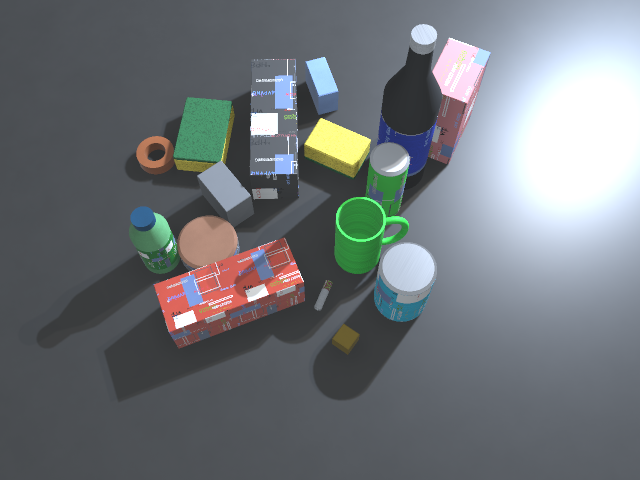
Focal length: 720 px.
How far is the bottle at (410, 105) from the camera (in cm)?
90.9
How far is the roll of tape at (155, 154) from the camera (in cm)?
109.0
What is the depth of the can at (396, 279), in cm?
90.3
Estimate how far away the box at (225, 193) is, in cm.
103.4
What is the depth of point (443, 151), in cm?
108.2
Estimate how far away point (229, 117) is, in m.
1.104
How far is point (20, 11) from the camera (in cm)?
123.9
